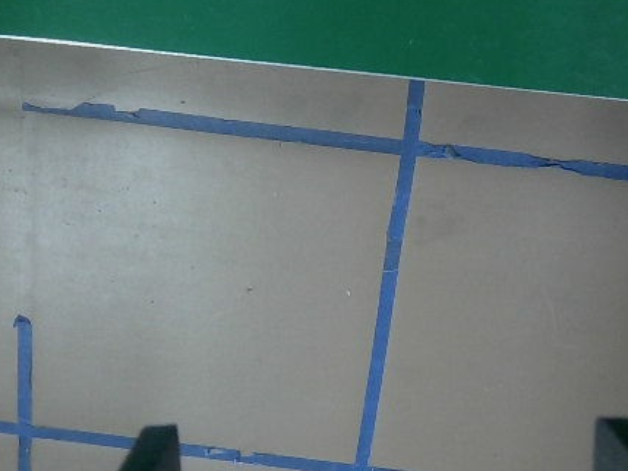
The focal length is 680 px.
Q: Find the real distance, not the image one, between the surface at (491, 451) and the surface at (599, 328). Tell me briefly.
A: 11.7 centimeters
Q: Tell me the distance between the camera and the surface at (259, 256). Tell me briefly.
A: Depth: 46.0 centimeters.
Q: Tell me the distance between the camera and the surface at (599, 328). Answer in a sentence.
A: The depth is 46.0 centimeters.
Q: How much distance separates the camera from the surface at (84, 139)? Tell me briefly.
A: 44.3 centimeters or so.
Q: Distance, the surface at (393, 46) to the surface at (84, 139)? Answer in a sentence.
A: They're about 21.7 centimeters apart.
